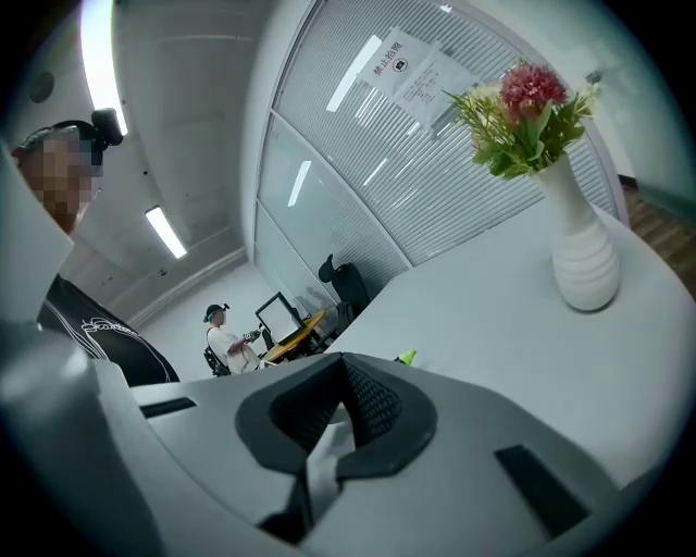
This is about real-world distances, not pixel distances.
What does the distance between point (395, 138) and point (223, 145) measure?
283.3 cm

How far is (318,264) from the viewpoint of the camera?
1.776 m

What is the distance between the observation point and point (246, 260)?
3840 mm

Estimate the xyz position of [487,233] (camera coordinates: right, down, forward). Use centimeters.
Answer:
(60.8, -17.7, 56.5)

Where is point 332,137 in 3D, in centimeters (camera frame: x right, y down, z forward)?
(-8.7, -87.3, 86.8)

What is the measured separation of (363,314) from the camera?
0.879 metres

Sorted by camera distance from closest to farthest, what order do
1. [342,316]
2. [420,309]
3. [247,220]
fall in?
[420,309], [342,316], [247,220]

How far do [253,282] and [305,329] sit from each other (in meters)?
2.719

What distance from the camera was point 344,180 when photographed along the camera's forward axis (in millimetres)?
983

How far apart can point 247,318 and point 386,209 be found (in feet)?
12.458

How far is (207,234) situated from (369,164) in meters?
4.193

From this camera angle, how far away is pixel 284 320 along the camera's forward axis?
1650mm

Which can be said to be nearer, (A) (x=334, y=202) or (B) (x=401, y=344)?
(B) (x=401, y=344)

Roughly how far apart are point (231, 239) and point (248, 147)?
2879 millimetres

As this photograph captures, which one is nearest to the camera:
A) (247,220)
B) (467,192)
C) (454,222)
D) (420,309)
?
(420,309)

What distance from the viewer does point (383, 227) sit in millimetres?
987

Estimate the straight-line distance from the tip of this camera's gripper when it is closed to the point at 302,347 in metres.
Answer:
2.524

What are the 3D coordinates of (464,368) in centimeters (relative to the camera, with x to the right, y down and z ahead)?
(20.2, 15.9, 22.1)

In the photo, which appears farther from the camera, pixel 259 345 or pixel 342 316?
pixel 259 345

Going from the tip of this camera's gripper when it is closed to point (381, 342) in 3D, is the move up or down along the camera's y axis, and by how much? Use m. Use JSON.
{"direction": "down", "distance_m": 0.168}

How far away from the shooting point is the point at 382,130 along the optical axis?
67.3cm

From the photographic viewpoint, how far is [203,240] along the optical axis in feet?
10.023

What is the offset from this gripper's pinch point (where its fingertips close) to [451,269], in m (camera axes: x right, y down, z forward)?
(0.418, -0.074, 0.467)

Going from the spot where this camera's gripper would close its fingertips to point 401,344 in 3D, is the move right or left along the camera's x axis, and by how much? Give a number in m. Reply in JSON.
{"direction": "right", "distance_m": 0.162}

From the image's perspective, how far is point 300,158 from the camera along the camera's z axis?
1.121 metres

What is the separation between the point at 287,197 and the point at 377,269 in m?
1.138

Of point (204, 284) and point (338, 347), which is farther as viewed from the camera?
point (204, 284)
